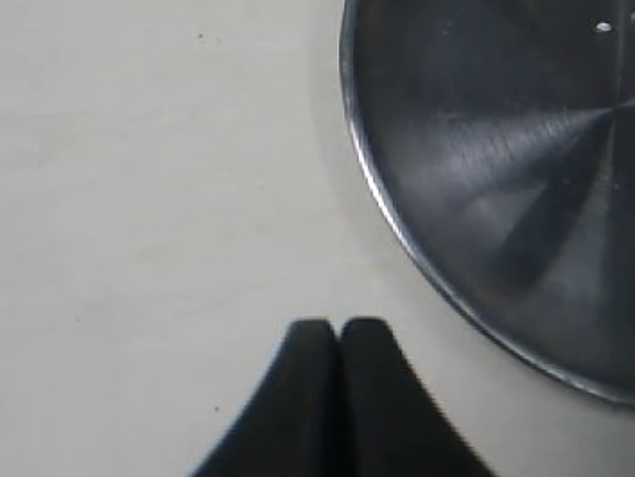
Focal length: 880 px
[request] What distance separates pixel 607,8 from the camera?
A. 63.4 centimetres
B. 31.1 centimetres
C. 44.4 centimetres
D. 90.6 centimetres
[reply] B
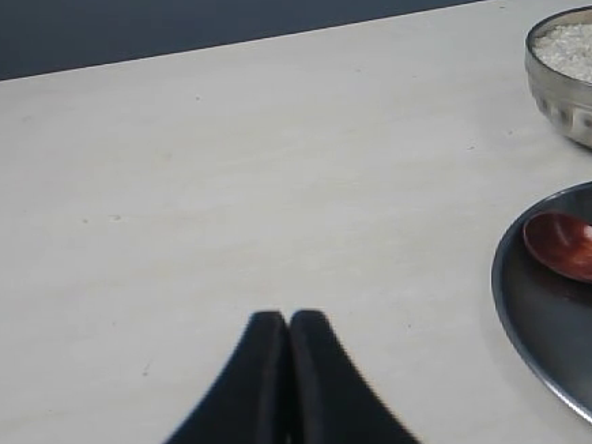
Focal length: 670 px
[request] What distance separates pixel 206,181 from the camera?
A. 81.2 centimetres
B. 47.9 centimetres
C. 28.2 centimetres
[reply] B
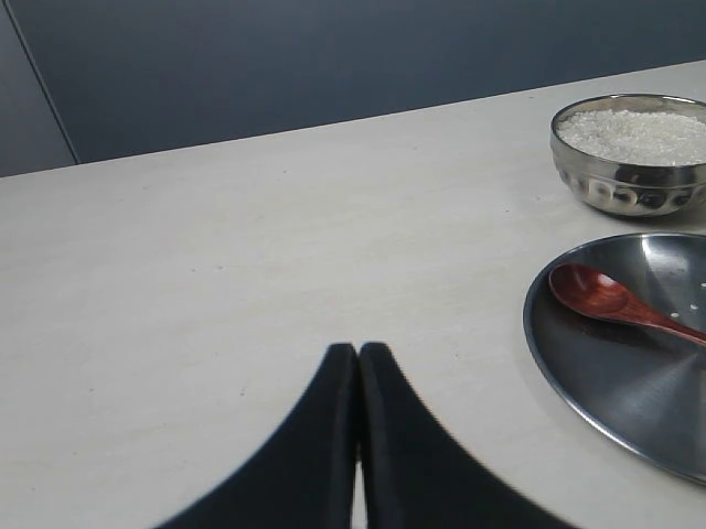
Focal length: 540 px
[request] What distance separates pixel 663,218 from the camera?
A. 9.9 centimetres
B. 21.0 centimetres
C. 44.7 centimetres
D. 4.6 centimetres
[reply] C
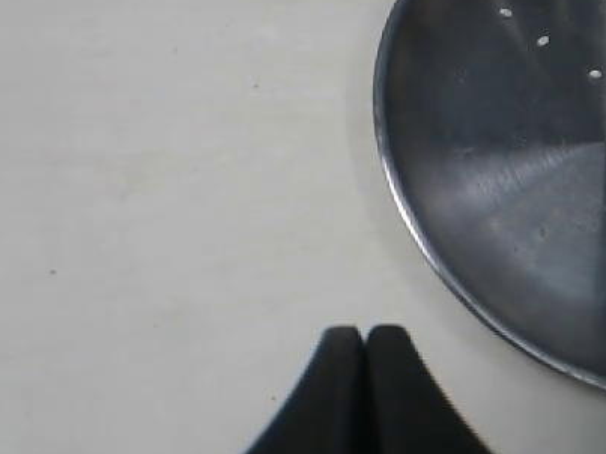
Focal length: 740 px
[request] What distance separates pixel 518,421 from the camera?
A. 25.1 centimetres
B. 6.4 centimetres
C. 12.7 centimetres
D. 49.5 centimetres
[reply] A
